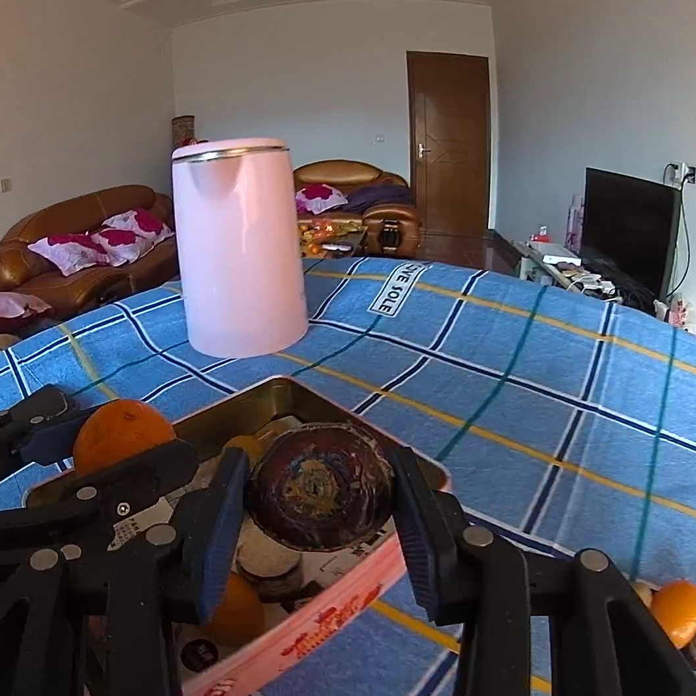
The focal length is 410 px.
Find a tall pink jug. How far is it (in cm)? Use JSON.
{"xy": [231, 189], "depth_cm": 33.7}
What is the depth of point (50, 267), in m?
1.969
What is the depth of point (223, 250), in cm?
36.5
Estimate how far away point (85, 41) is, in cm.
228.4
